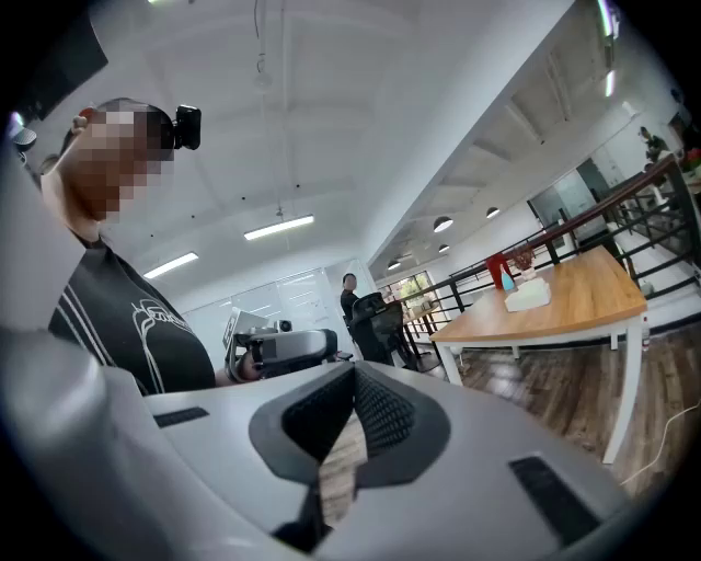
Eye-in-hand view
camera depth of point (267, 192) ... 276.5 centimeters
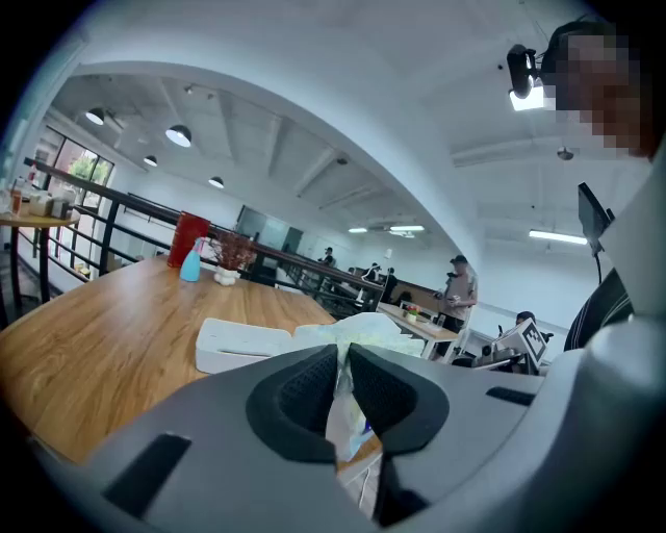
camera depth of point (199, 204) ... 418.0 centimeters
